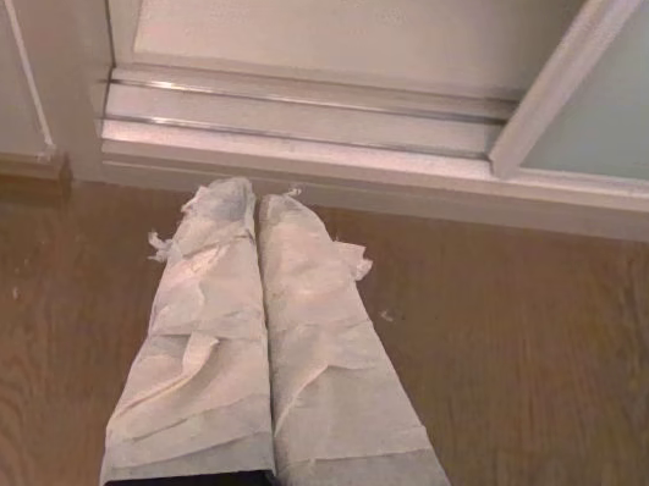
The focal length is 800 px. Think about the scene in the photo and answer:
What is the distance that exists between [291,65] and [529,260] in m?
0.30

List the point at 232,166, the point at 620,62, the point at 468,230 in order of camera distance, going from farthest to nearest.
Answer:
the point at 468,230
the point at 232,166
the point at 620,62

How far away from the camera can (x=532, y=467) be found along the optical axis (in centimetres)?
73.6

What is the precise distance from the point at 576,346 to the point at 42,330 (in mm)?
497

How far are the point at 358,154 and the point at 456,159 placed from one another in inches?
3.59

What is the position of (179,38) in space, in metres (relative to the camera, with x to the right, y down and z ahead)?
(-0.146, -0.204, 0.777)

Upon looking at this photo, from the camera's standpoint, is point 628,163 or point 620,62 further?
point 628,163

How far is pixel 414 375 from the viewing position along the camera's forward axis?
752 millimetres

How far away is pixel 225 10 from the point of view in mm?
800

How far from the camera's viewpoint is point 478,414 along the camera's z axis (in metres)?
0.75

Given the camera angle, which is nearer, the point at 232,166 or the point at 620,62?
the point at 620,62

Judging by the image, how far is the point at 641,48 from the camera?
0.62 meters

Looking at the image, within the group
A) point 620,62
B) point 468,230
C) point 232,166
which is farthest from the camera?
point 468,230

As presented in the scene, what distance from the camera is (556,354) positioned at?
0.79 meters

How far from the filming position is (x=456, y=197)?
0.80m

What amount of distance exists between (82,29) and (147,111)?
0.15m

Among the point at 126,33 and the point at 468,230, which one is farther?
the point at 468,230

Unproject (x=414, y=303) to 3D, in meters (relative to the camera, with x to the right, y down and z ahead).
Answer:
(0.081, 0.057, 0.782)

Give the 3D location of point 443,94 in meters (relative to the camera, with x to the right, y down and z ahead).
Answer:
(0.109, -0.144, 0.801)

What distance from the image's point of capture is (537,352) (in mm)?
783

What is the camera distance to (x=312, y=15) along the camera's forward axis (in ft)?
2.67

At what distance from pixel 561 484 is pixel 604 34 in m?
0.38

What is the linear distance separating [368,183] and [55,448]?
379 mm
